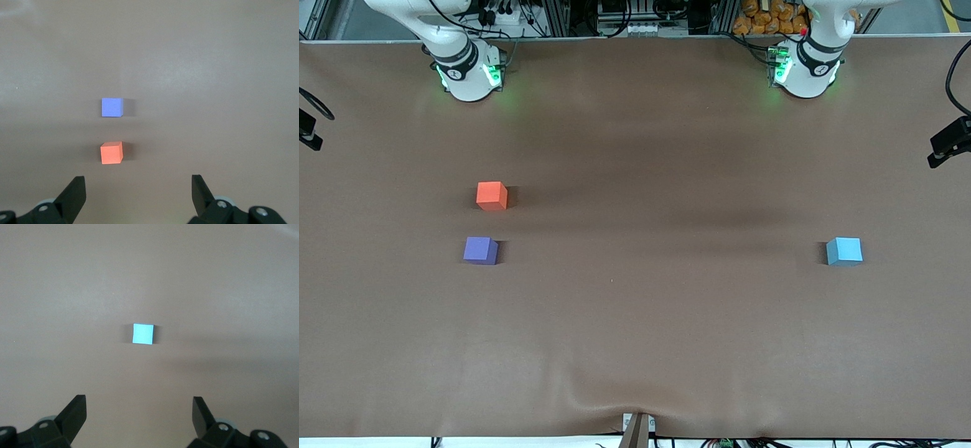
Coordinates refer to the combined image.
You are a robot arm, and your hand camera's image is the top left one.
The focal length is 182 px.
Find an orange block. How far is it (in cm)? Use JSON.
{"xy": [111, 152], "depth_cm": 60.0}
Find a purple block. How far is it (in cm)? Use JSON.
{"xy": [112, 107], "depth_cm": 58.7}
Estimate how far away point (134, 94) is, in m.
0.641
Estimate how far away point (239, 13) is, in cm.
60.6
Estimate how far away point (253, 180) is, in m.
0.668
